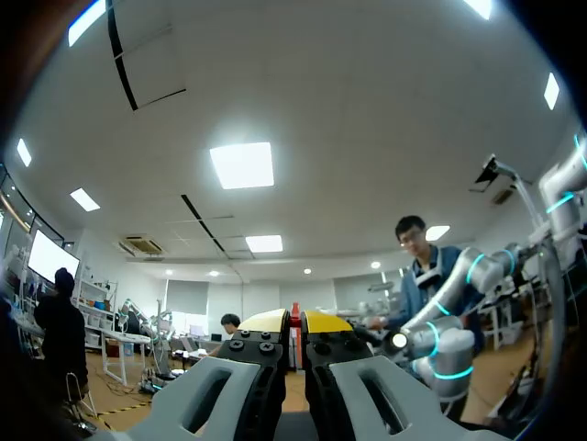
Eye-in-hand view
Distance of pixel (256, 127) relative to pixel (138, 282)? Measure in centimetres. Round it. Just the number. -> 540
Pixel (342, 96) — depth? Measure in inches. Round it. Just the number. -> 49
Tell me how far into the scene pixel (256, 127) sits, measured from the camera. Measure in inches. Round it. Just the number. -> 58
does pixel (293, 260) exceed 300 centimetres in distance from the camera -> Yes.
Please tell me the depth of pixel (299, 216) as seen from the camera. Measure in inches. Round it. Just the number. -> 109
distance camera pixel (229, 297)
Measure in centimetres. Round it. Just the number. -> 502
